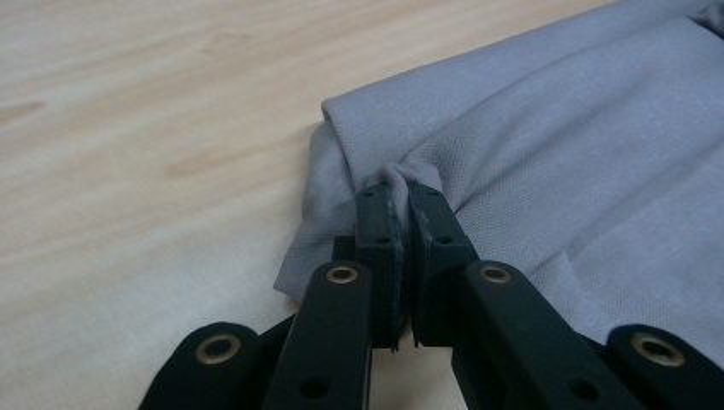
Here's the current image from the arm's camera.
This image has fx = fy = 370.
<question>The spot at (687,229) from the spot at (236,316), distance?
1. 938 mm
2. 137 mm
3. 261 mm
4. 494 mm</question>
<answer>2.</answer>
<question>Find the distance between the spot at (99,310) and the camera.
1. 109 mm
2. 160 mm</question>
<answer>1.</answer>
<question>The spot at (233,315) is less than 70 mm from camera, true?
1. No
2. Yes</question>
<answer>1.</answer>
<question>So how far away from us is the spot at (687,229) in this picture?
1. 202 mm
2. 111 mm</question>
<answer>2.</answer>
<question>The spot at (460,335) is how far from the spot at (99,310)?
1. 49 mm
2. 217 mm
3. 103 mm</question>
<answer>3.</answer>
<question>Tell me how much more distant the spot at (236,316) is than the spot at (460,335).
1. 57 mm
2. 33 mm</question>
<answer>2.</answer>
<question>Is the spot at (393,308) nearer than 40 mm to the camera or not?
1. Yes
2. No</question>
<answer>2.</answer>
